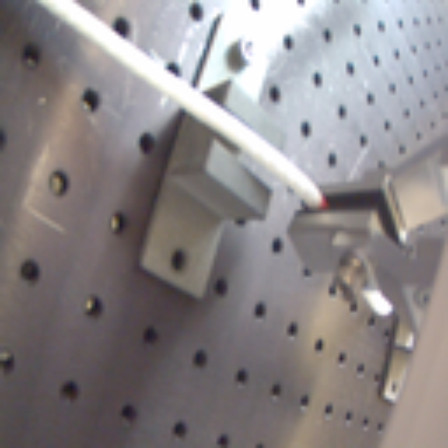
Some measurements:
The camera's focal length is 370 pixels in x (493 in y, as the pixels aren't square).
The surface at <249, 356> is 0.0 centimetres above the table.
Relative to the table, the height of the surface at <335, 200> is 4.6 centimetres.
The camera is 12.8 centimetres above the table.
